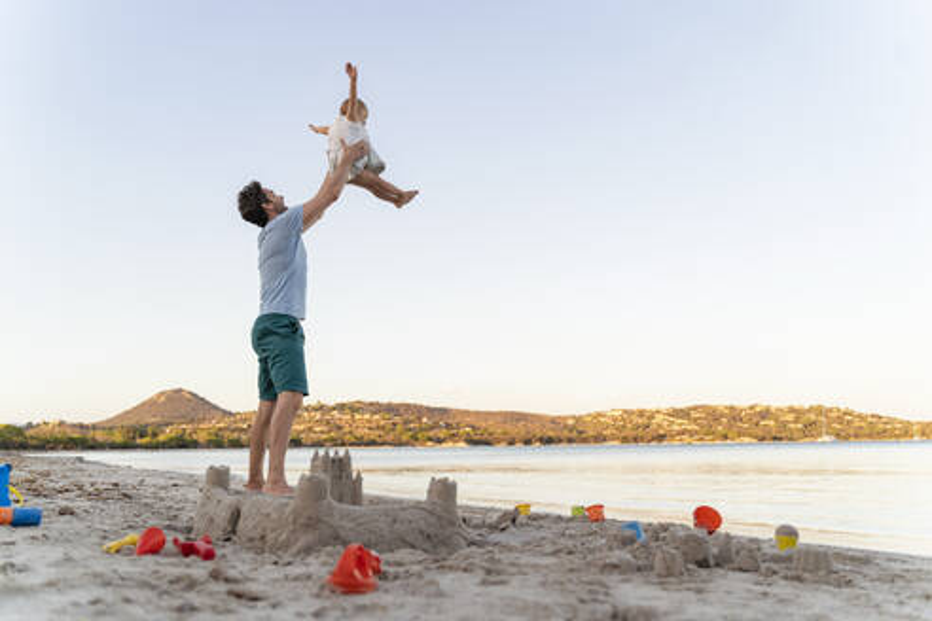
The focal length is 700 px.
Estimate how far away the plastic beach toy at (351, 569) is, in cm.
274.0
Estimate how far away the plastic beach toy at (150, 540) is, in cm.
362.5
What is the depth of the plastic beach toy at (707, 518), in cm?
526.2
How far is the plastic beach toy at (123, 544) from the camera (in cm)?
366.5
